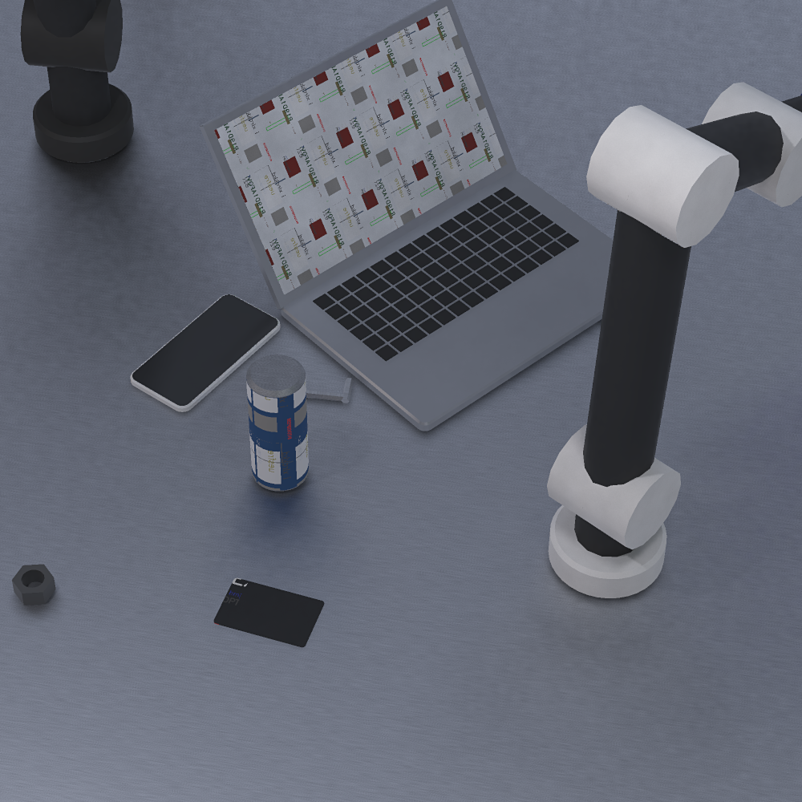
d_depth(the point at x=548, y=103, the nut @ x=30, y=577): 48 centimeters
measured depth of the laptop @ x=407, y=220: 231 centimeters
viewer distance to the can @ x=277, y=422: 201 centimeters
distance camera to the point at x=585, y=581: 199 centimeters
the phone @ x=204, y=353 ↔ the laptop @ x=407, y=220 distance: 27 centimeters
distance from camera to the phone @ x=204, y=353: 220 centimeters
